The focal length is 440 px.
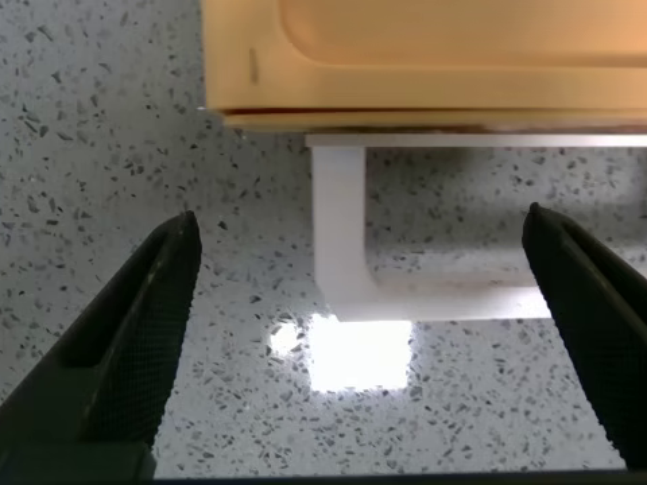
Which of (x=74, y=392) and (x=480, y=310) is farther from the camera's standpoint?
(x=480, y=310)

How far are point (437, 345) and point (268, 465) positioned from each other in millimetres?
89

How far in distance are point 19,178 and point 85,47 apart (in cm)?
5.3

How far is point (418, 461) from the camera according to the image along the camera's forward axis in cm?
19.0

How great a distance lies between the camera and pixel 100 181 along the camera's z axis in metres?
0.159

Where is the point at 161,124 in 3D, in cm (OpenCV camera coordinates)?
(-5.8, -4.2, 15.6)

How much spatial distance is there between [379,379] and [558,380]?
7.8 cm

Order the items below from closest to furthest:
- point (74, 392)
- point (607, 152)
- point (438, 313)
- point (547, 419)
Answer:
point (74, 392) → point (438, 313) → point (607, 152) → point (547, 419)

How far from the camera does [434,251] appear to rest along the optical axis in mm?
171

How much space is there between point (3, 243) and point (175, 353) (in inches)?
4.29

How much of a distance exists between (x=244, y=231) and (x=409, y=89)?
0.098 metres

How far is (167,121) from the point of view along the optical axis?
15.6cm

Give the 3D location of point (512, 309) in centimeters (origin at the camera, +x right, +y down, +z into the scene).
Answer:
(5.8, 2.0, 13.2)

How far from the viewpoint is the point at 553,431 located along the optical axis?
191mm

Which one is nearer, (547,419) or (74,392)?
(74,392)

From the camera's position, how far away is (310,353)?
177 mm

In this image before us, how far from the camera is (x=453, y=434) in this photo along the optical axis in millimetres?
188

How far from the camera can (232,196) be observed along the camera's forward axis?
16.3 cm

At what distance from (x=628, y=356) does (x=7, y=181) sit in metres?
0.192

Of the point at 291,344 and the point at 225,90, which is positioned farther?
the point at 291,344

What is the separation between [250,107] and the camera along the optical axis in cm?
8.3

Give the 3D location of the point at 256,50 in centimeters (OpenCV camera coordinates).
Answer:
(-1.2, -3.5, 8.0)

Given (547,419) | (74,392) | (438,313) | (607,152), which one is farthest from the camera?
(547,419)
